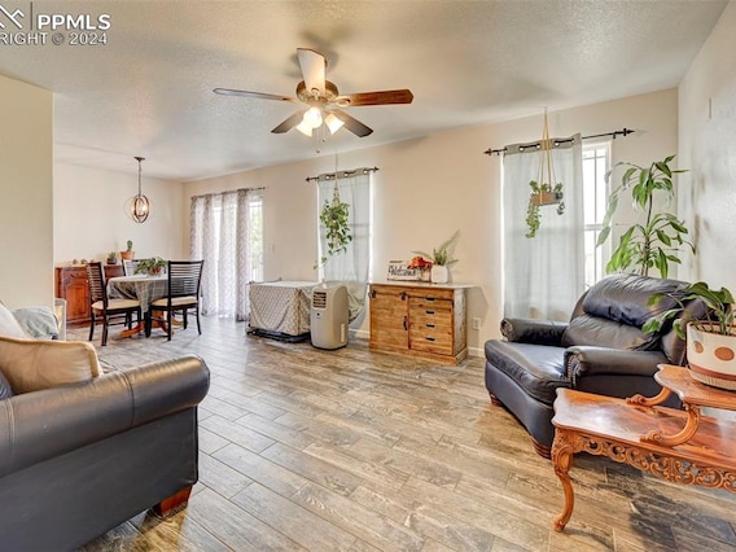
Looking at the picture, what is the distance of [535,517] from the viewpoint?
5.14ft

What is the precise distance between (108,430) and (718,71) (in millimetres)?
3679

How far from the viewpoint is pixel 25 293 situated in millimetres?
2928

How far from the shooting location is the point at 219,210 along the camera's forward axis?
6.42 metres

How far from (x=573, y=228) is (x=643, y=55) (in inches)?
56.3

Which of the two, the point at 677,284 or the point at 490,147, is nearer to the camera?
the point at 677,284

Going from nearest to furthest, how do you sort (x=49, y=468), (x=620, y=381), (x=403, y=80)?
(x=49, y=468) < (x=620, y=381) < (x=403, y=80)

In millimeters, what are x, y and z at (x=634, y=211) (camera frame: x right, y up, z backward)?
(2431, 587, -3255)

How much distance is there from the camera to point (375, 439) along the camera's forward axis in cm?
222

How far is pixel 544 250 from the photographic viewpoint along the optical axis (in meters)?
3.55

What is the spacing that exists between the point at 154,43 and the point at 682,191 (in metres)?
4.16

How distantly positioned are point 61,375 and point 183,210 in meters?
6.54

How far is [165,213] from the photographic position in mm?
6756

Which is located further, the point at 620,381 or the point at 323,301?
the point at 323,301

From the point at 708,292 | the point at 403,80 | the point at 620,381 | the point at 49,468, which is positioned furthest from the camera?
the point at 403,80

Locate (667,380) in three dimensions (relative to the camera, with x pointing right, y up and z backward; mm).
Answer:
(1216, -423, -1448)

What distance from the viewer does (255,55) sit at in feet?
8.08

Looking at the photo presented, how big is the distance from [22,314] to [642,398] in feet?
13.0

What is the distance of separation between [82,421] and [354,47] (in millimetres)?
2519

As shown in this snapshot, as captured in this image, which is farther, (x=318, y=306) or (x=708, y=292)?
(x=318, y=306)

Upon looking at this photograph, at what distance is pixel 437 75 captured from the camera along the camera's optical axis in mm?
2799

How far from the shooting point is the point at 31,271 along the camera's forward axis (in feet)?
9.73

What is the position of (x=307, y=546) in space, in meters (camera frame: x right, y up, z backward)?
(-0.24, -1.08, -1.41)
